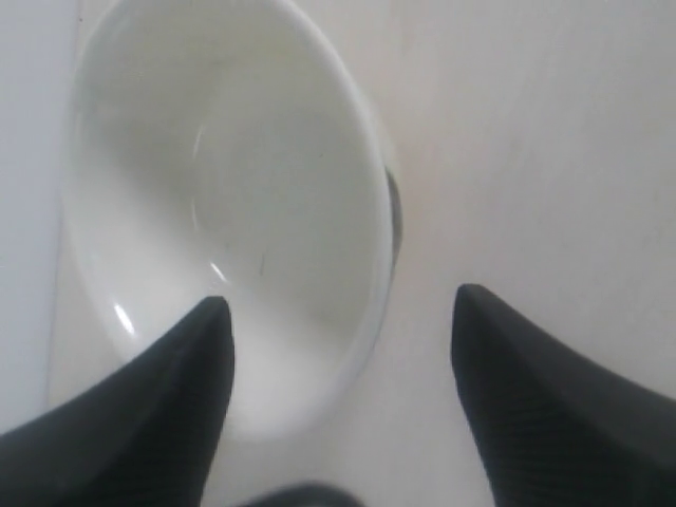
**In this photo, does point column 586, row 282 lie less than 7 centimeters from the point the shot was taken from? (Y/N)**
N

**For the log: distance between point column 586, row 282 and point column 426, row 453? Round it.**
8 centimeters

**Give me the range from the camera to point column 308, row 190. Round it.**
19 centimeters

